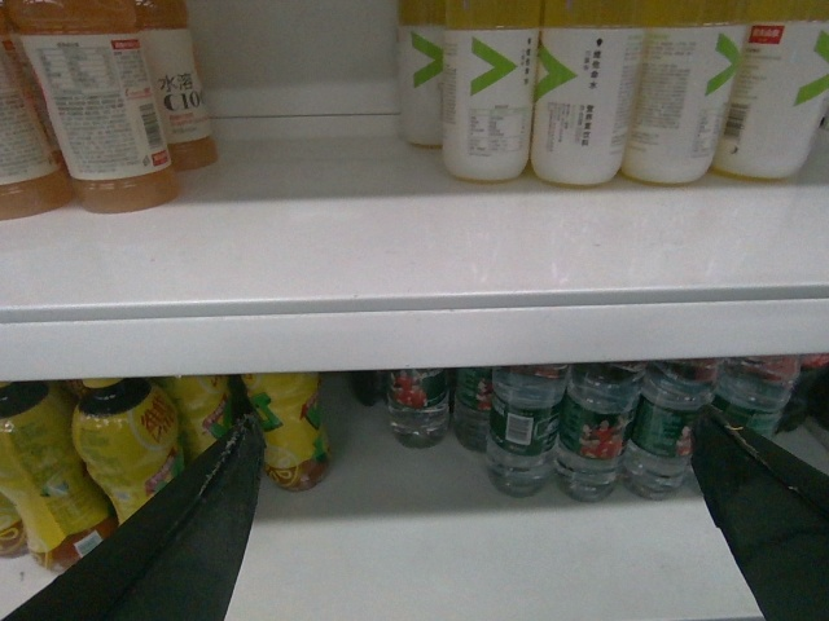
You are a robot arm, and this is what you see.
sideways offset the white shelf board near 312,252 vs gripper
69 mm to the left

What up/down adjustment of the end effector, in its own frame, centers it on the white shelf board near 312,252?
42 mm down

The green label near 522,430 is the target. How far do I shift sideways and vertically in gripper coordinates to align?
78 mm to the right; 240 mm down

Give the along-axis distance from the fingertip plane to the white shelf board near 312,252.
Roughly 192 mm

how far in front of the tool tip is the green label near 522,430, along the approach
Roughly 266 mm

